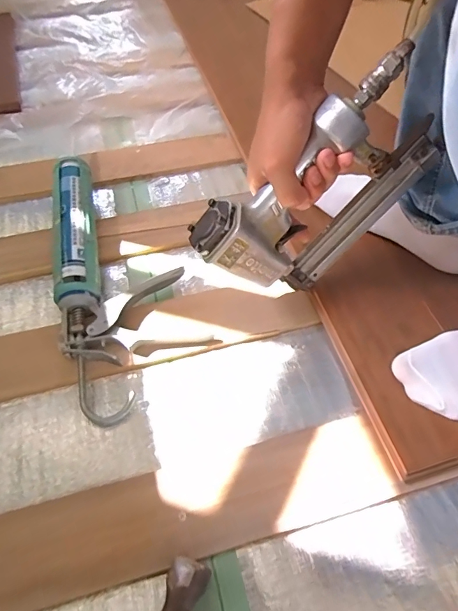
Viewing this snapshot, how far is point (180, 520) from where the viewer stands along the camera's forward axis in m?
0.371

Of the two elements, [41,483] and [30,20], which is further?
[30,20]

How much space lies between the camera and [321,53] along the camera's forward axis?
352 mm

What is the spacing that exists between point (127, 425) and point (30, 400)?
11.8 centimetres

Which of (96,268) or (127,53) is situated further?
(127,53)

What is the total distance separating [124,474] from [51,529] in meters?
0.076

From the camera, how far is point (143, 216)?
59.2 centimetres

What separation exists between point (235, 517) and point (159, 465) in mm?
90

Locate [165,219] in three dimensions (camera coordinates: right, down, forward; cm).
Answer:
(-9.5, -12.9, 59.4)

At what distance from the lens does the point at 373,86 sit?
0.355 meters

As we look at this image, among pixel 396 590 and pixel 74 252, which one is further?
pixel 74 252

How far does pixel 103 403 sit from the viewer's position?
43.7cm

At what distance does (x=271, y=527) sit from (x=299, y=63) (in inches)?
16.52

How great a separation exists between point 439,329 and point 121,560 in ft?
1.336

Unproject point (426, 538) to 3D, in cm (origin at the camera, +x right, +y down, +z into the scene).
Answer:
(18.1, 21.4, 36.6)

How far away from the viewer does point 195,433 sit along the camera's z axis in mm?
425

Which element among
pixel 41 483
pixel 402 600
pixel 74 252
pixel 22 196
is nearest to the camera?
pixel 402 600

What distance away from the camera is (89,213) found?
538 millimetres

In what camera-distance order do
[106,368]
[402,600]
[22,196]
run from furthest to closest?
[22,196]
[106,368]
[402,600]

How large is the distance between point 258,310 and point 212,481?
209 millimetres

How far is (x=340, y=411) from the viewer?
43.4cm

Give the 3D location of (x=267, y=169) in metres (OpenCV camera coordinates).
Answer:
(0.035, -0.124, 0.365)

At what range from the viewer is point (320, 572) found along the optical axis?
0.354 metres
